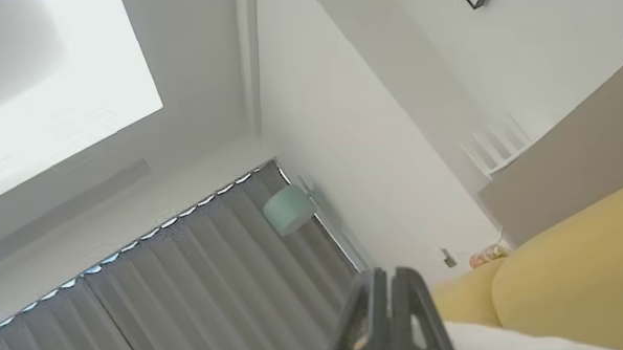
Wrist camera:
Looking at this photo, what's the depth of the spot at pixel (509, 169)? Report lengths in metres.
1.503
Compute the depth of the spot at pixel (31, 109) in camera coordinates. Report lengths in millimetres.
2659
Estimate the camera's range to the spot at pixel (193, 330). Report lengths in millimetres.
3399
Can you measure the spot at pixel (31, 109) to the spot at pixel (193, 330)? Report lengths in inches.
63.4
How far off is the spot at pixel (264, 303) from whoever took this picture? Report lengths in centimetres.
350.6
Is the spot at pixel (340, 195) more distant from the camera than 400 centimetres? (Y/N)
N
